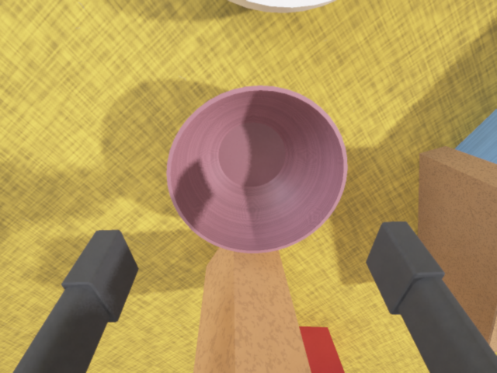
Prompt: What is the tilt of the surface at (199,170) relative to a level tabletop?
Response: Roughly 53 deg.

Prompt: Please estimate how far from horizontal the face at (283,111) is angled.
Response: Roughly 55 deg.

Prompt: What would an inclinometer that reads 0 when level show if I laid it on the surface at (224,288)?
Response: Roughly 90 deg.

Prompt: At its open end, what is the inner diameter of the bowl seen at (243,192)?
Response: Roughly 9.3 cm.

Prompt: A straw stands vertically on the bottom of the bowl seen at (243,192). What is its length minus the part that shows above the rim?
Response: Roughly 4.4 cm.

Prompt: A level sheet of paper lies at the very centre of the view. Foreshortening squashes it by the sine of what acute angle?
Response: Roughly 64 deg.

